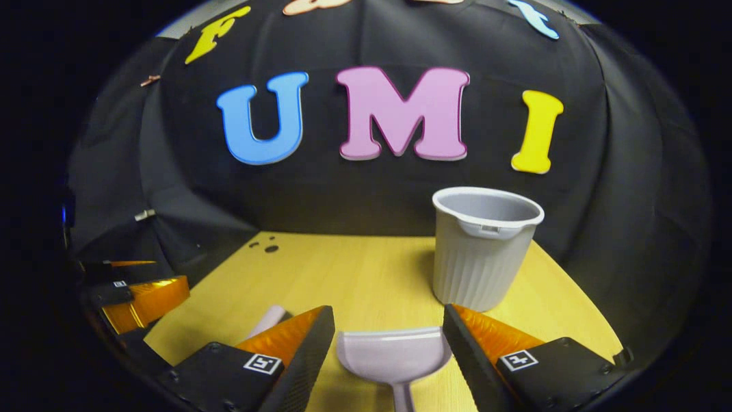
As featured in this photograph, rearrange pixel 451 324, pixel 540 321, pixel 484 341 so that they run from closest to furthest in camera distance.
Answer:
pixel 484 341 → pixel 451 324 → pixel 540 321

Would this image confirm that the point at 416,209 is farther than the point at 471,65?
Yes

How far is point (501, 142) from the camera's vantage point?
429 mm

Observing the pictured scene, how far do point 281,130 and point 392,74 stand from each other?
291 mm

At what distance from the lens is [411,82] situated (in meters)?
0.39

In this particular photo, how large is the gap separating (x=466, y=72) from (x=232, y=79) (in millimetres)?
568

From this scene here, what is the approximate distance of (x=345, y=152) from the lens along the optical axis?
1.617 ft

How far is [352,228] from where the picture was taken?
1.994 feet

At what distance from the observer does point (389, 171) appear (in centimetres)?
51.0

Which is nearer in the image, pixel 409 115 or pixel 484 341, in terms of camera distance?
pixel 484 341

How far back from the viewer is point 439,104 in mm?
406

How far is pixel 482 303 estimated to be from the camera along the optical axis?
32.3 cm

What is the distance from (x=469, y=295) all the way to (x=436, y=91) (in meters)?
0.47

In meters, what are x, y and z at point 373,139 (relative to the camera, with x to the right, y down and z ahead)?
(0.016, -0.168, 0.471)

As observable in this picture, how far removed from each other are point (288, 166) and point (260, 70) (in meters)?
0.30

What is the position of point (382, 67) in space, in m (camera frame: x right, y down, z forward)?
(0.028, -0.334, 0.376)

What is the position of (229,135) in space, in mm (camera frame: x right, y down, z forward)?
(-370, -219, 478)

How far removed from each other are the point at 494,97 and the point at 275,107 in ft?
1.66

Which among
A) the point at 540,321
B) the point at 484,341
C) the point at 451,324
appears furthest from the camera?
the point at 540,321

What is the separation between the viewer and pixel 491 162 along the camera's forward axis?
0.46 m

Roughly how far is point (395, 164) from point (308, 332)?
0.46 m

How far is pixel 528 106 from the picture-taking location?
36.4 cm

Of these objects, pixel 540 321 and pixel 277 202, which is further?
pixel 277 202
